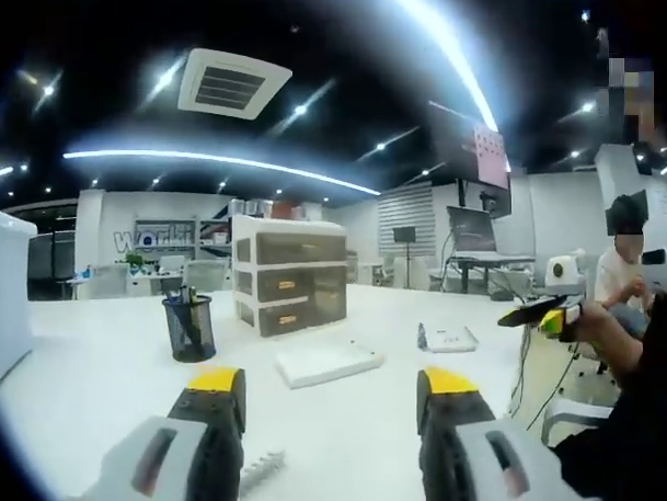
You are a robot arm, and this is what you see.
What's the difference between how far the surface at <196, 89> is and how far the pen cup located at <187, 326> is from the camera? Report lengths in feet. Round it. Answer in JSON. -> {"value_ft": 4}
Is the gap between the camera and the surface at <330, 388> smaller than 0.3 feet? Answer in JSON. -> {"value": false}
How do the surface at <398, 280> and the surface at <471, 145> compare, which is closer to the camera? Answer in JSON. -> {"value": "surface at <471, 145>"}
